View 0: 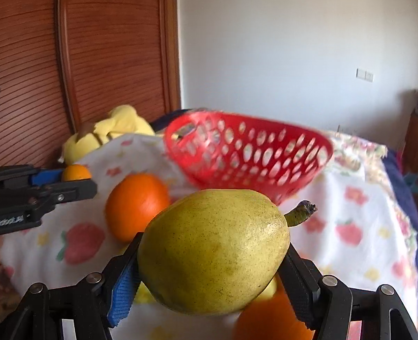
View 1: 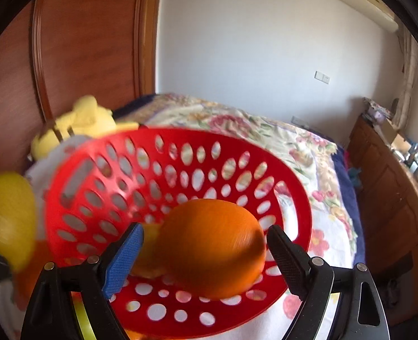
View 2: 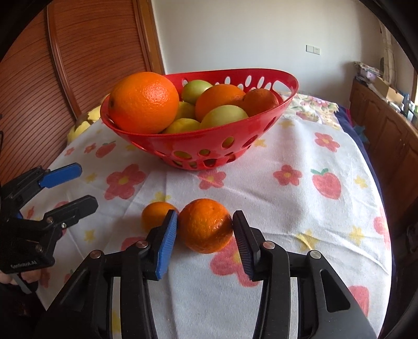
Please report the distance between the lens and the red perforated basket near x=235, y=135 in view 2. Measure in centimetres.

11.9 centimetres

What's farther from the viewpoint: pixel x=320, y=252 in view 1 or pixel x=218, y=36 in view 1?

pixel x=218, y=36 in view 1

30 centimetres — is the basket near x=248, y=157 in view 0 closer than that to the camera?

no

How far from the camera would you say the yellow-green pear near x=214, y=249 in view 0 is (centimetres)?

6.9 centimetres

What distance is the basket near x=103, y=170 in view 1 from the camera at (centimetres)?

18.6 centimetres

